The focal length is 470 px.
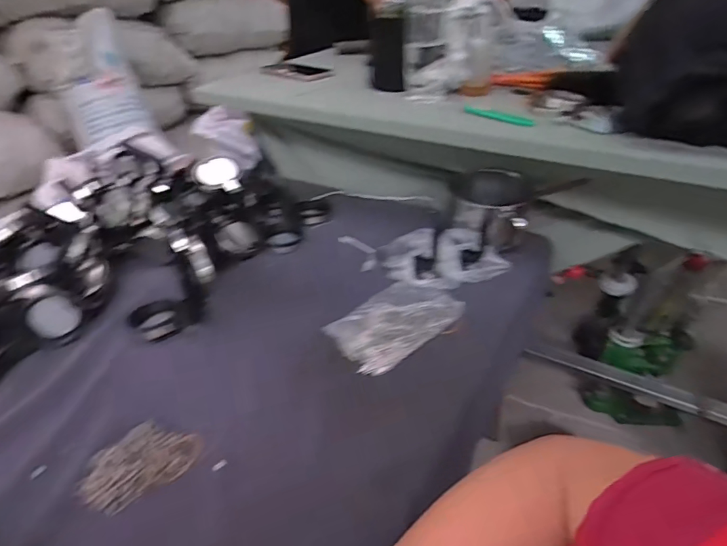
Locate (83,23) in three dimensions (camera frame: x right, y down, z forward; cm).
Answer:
(-122.9, -109.3, 207.6)

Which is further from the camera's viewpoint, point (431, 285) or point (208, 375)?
point (431, 285)

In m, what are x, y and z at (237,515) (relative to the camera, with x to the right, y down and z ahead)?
(-0.115, 0.222, 0.426)

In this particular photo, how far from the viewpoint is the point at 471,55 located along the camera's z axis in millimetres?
772

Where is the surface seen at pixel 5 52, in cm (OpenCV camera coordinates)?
(-154.3, -94.8, 203.8)

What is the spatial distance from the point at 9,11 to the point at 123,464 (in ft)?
7.99

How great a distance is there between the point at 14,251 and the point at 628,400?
1209mm

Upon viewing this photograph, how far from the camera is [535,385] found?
1121 millimetres

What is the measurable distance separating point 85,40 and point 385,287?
7.102 feet

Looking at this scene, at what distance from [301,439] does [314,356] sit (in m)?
0.12

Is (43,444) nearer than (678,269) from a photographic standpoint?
Yes

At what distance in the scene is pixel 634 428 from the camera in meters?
1.03

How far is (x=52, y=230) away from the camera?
744 millimetres

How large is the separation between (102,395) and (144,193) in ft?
1.06

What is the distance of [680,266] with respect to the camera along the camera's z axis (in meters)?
0.94

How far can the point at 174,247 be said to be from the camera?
71.1cm

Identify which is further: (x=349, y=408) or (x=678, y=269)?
(x=678, y=269)

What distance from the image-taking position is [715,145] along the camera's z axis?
22.67 inches

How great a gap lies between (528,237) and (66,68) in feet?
7.40

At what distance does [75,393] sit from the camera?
0.56m

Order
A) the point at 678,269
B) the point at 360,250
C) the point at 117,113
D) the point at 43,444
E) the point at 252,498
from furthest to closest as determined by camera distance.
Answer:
the point at 117,113 → the point at 678,269 → the point at 360,250 → the point at 43,444 → the point at 252,498

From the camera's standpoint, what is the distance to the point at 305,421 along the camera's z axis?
0.51m

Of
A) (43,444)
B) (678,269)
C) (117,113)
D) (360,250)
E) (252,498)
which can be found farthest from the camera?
(117,113)
